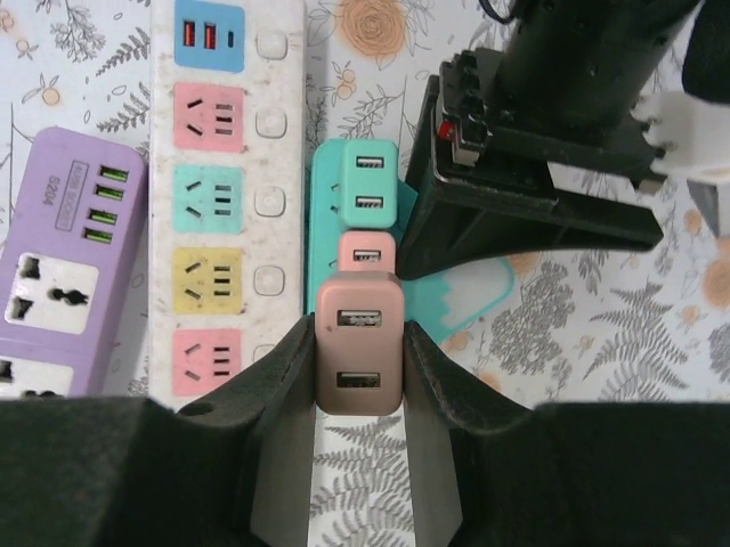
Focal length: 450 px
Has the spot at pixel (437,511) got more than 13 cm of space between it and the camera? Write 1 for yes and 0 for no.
0
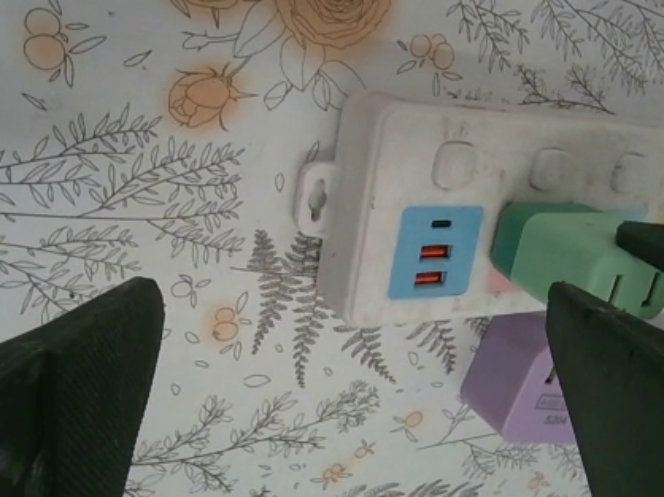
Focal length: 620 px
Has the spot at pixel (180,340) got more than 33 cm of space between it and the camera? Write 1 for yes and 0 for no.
0
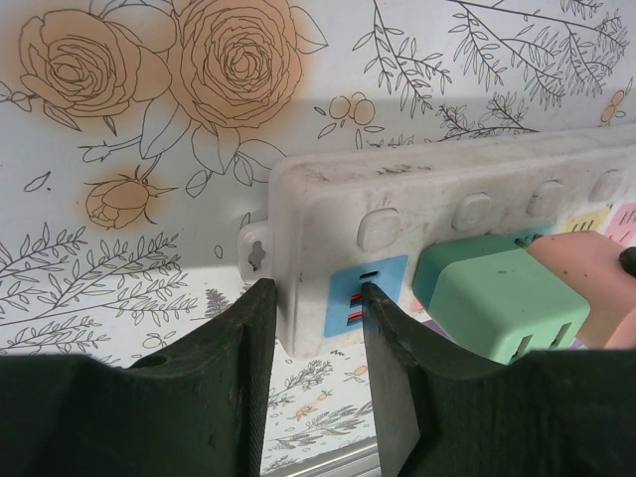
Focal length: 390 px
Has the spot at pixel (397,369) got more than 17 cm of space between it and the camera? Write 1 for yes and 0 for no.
0
